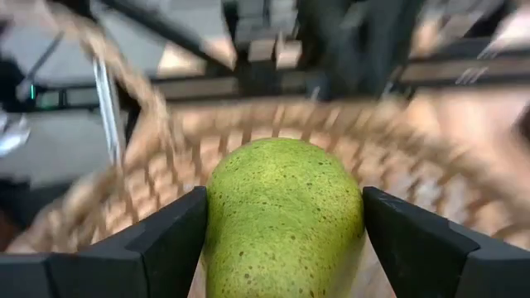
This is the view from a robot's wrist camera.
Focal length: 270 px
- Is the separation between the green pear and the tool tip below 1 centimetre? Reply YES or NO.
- NO
